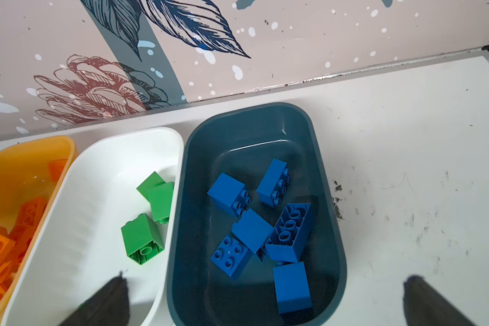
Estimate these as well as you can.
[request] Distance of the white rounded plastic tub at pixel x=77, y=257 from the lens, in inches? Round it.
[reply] 14 inches
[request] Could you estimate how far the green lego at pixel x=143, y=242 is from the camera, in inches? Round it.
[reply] 13 inches
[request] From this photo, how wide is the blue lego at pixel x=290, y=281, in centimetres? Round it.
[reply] 3 centimetres
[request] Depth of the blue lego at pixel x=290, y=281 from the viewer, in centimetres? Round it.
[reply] 26 centimetres
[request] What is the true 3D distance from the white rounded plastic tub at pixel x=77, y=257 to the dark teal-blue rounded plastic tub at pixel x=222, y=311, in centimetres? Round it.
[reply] 20 centimetres
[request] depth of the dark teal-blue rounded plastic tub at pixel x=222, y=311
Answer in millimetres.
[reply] 288 millimetres
